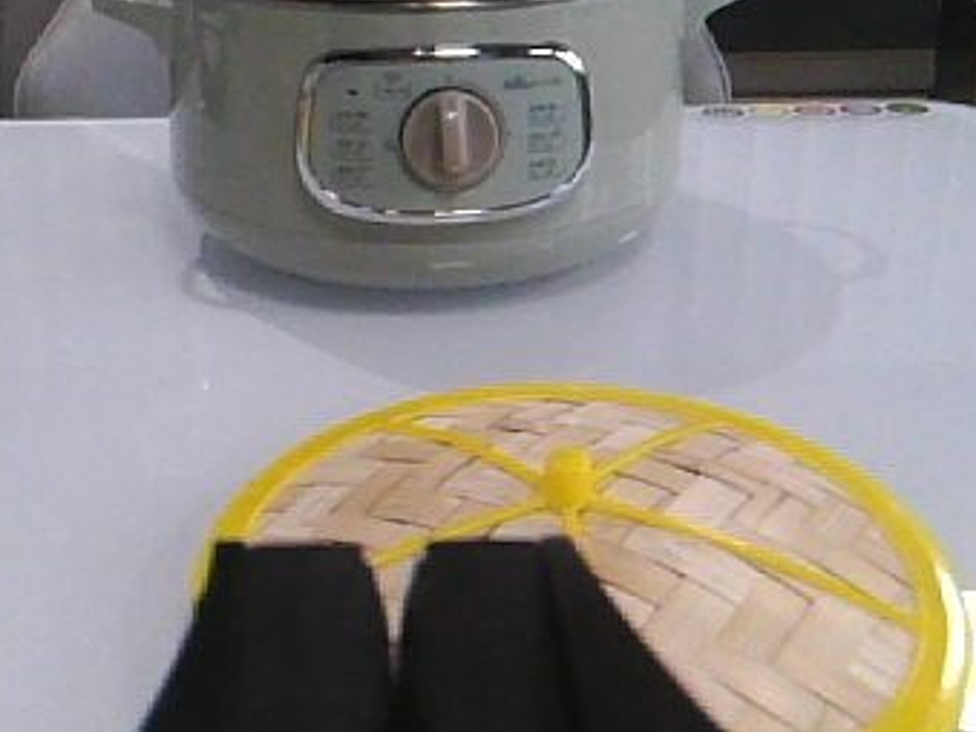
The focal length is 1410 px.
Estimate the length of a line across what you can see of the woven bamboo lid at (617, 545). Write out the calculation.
Physical size ≈ 20.9 cm
Endpoints: (343, 426), (959, 693)
Apparent size = √((959 − 343)² + (693 − 426)²) = 671 px
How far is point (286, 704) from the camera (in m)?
0.092
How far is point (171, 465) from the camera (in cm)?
50.6
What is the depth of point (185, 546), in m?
0.461
